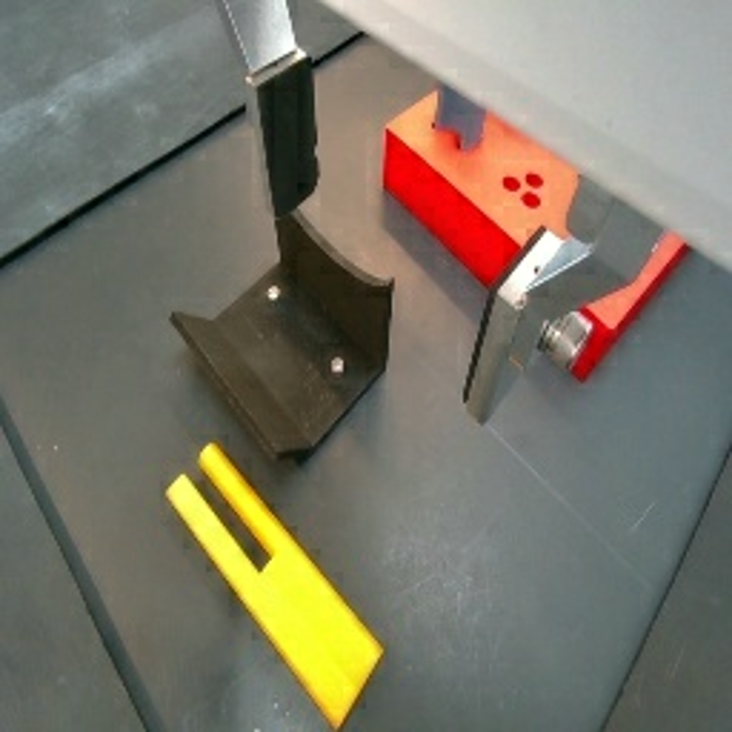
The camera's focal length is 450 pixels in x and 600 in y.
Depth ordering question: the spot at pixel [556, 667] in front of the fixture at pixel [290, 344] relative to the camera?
Yes
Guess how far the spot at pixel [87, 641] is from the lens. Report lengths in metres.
0.247 m
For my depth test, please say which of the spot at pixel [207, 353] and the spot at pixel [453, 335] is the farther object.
The spot at pixel [453, 335]
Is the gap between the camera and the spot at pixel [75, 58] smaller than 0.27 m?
No
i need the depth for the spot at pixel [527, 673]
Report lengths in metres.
0.255 m
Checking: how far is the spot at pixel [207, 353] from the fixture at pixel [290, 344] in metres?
0.064 m
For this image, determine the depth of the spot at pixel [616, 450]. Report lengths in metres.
0.316 m
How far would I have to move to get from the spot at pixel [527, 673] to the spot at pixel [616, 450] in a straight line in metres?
0.138 m
